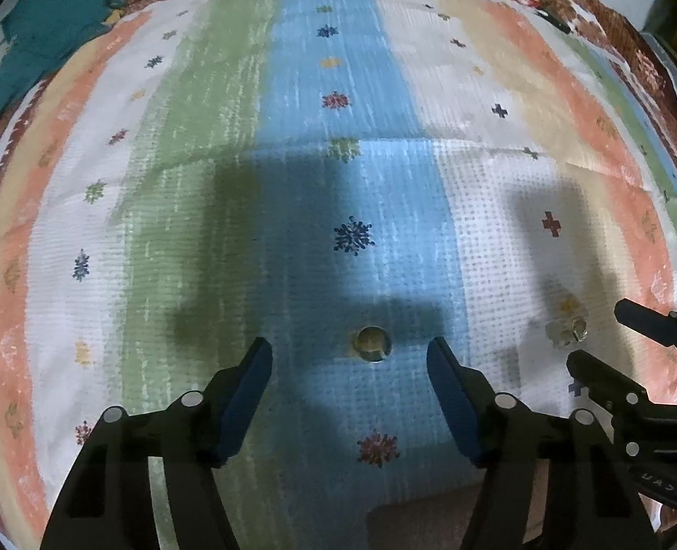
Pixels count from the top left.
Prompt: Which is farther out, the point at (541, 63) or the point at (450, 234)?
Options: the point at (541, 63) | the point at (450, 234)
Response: the point at (541, 63)

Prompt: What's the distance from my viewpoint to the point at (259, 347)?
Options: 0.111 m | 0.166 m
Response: 0.111 m

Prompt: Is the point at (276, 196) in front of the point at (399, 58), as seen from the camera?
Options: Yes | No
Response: Yes

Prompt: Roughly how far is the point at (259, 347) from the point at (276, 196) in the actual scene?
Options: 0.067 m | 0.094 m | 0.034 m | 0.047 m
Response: 0.094 m

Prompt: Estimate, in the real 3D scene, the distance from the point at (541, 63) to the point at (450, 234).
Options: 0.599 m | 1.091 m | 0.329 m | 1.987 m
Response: 0.329 m

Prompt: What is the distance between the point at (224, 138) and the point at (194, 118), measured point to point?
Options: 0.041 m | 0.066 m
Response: 0.041 m

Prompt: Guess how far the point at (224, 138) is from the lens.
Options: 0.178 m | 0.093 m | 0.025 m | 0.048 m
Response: 0.178 m

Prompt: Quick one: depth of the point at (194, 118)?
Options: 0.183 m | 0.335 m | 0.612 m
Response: 0.183 m

